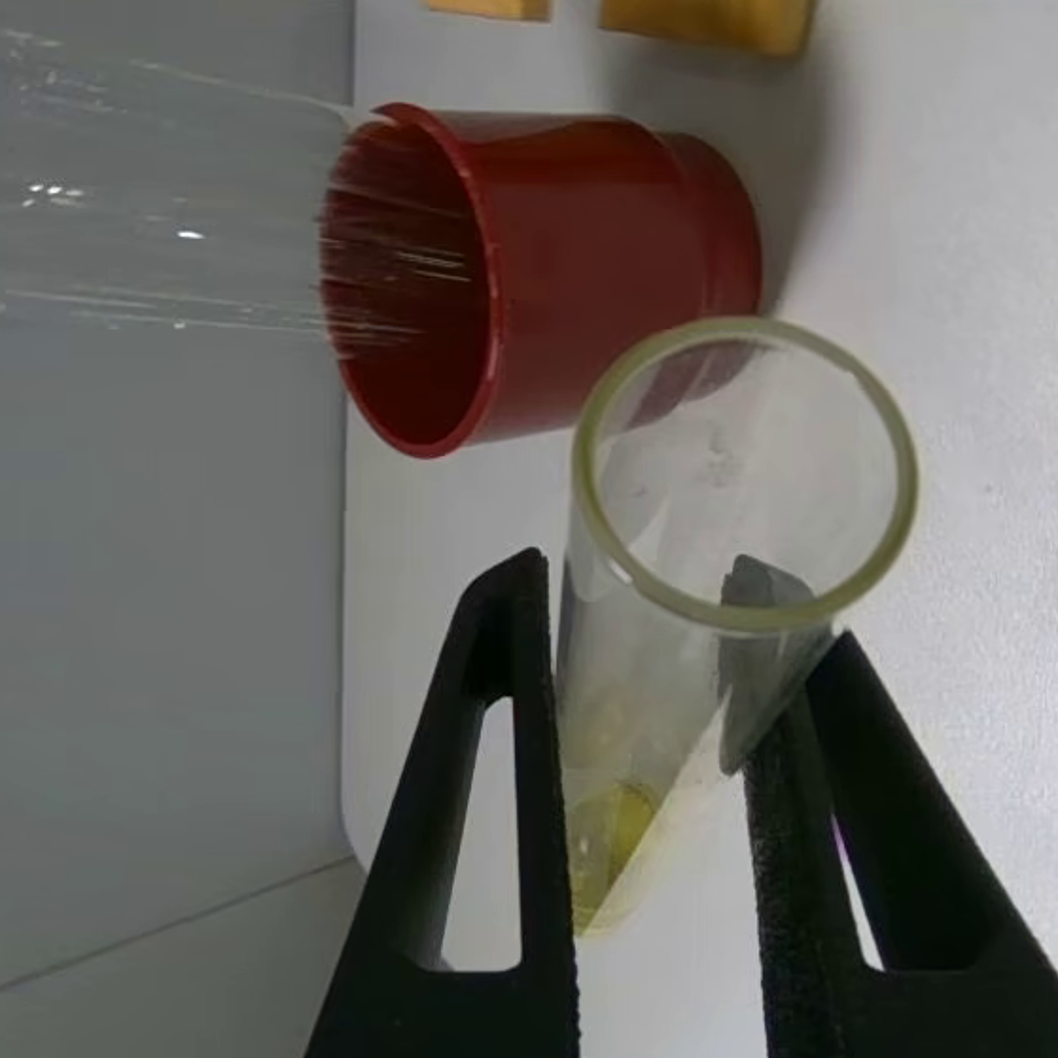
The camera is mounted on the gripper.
how wide would u say the red cup is
(Unit: cm)

7.2

